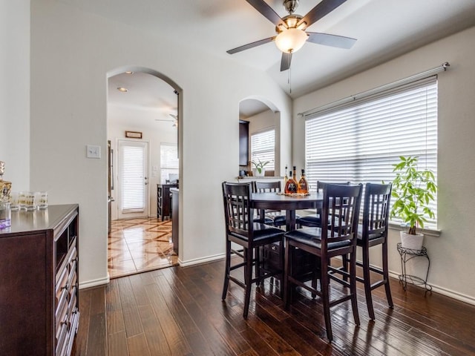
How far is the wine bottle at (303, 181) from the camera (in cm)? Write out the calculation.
Endpoints: (302, 168), (304, 194)
Physical size ≈ 27.6 cm
Size in pixels = √((304 - 302)² + (194 - 168)²) = 26 px
Focal length ≈ 230 px
Depth = focal length × physical size / size in pixels = 230 × 27.6 / 26 = 244.2 cm
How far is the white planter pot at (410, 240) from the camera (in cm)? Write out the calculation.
Endpoints: (400, 240), (423, 240)
Physical size ≈ 22.2 cm
Size in pixels = 423 - 400 = 23 px
Depth = focal length × physical size / size in pixels = 230 × 22.2 / 23 = 222.0 cm
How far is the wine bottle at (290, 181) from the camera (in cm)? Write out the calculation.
Endpoints: (291, 171), (290, 194)
Physical size ≈ 24.7 cm
Size in pixels = √((291 - 290)² + (194 - 171)²) = 23 px
Depth = focal length × physical size / size in pixels = 230 × 24.7 / 23 = 247.0 cm
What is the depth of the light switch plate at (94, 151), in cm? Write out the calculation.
Endpoints: (86, 151), (101, 151)
Physical size ≈ 14.7 cm
Size in pixels = 101 - 86 = 15 px
Depth = focal length × physical size / size in pixels = 230 × 14.7 / 15 = 225.4 cm
